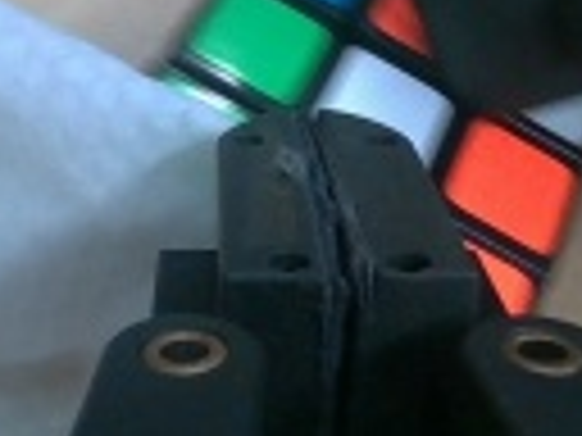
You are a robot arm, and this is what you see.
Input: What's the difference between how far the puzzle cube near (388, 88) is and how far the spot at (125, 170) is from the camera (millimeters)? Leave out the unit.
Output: 34
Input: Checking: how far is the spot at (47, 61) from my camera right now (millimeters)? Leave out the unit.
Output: 94
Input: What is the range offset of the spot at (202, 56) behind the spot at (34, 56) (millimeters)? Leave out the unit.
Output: 27
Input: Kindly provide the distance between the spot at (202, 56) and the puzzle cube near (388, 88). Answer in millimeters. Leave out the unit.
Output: 25
